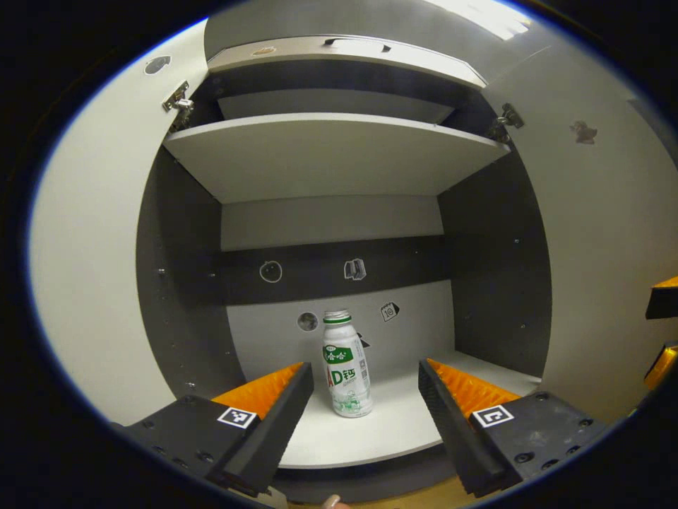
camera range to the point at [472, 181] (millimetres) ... 379
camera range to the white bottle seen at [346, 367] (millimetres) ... 283
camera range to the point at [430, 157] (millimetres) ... 315
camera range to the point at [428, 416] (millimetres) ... 240
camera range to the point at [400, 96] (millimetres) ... 331
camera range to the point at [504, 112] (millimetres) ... 228
